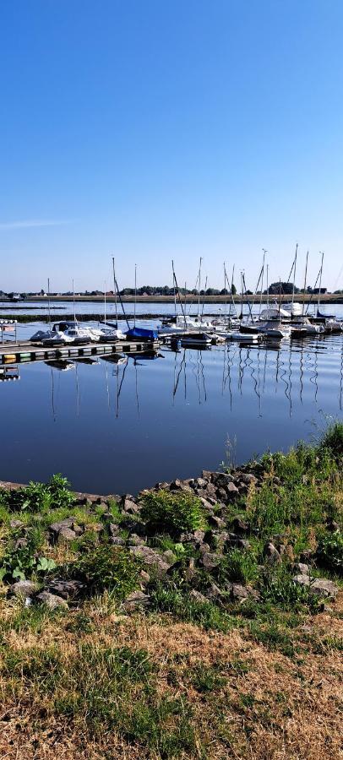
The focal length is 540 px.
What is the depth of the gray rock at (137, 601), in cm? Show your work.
Edge pixels: (122, 604), (149, 598)
Physical size ≈ 33.4 cm
Apparent size = sqrt((149 - 122)^2 + (604 - 598)^2) = 28 px
Distance from the camera = focal length * physical size / apparent size = 540 * 33.4 / 28 = 644.1 cm
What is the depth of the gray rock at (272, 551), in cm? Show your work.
Edge pixels: (271, 542), (271, 564)
Physical size ≈ 32.5 cm
Apparent size = 564 - 542 = 22 px
Distance from the camera = focal length * physical size / apparent size = 540 * 32.5 / 22 = 797.7 cm
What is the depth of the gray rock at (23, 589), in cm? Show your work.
Edge pixels: (10, 589), (37, 589)
Physical size ≈ 31.9 cm
Apparent size = 37 - 10 = 27 px
Distance from the camera = focal length * physical size / apparent size = 540 * 31.9 / 27 = 638.0 cm
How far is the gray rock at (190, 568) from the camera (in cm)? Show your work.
Edge pixels: (189, 558), (191, 581)
Physical size ≈ 29.5 cm
Apparent size = sqrt((191 - 189)^2 + (581 - 558)^2) = 23 px
Distance from the camera = focal length * physical size / apparent size = 540 * 29.5 / 23 = 692.6 cm
